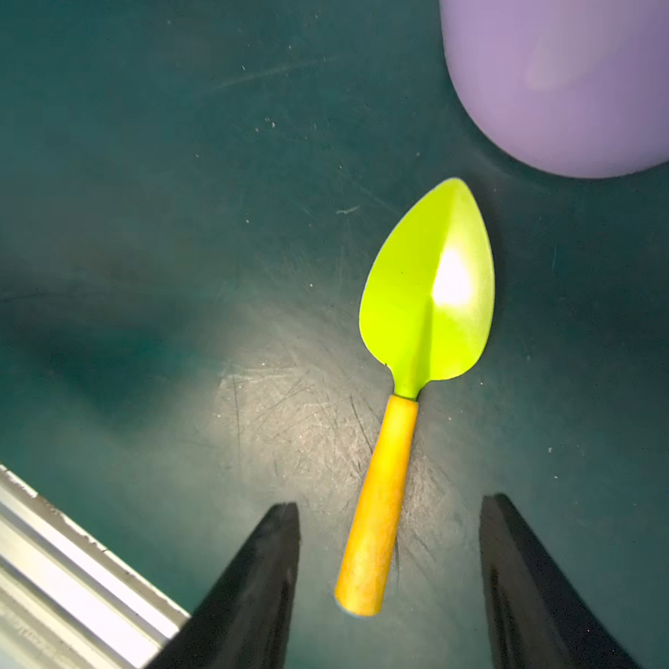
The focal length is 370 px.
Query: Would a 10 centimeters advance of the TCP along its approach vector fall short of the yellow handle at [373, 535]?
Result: no
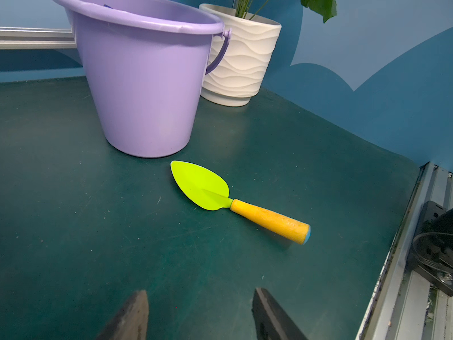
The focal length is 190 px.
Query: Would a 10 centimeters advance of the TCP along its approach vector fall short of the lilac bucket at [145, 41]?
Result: yes
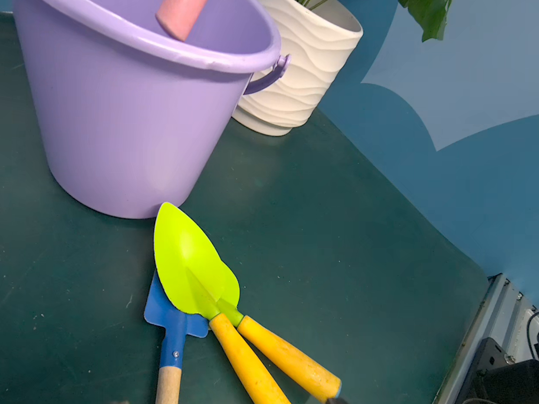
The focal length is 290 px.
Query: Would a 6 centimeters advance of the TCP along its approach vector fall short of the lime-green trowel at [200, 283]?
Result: yes
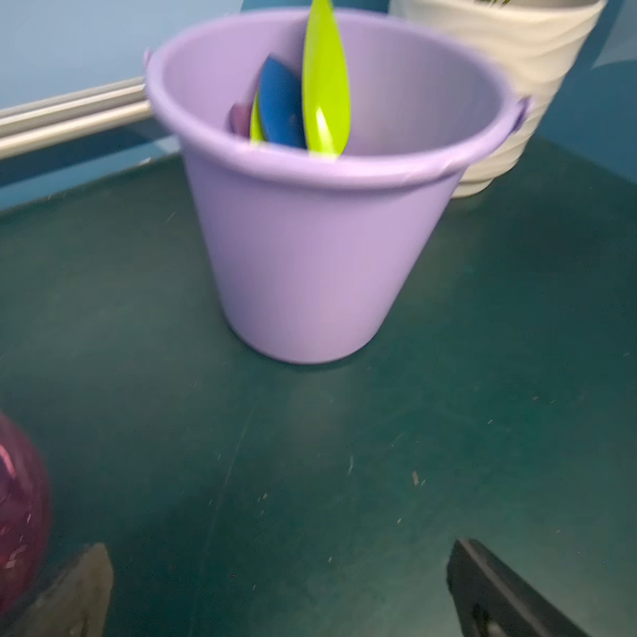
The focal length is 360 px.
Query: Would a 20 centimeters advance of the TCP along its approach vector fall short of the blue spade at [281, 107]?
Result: yes
